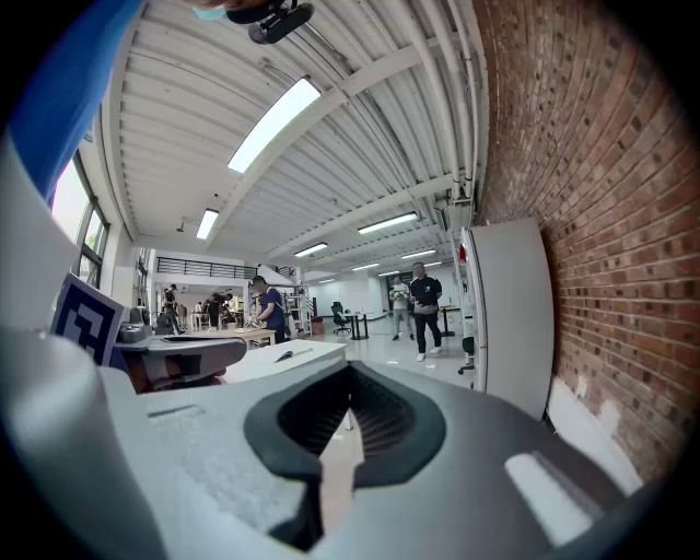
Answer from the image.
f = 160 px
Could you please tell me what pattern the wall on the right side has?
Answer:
Red brick pattern
So how far is the spot at [288, 353] from the point at [407, 354]?
Answer:
2.65m or so.
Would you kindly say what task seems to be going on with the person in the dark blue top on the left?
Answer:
The person appears to be standing and working at a table.
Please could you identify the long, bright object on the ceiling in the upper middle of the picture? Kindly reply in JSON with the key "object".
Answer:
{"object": "ceiling light"}
What's the z-distance of the point at [291, 142] from the camera?
Answer:
Looks like 1.31m.
need distance the point at [303, 223] to the point at [468, 251]
Answer:
That's roughly 3.36m.
The point at [303, 223] vs the spot at [288, 353], which is nearer the lens?
Answer:
The spot at [288, 353] is in front.
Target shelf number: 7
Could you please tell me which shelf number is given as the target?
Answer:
The target shelf number is 7.
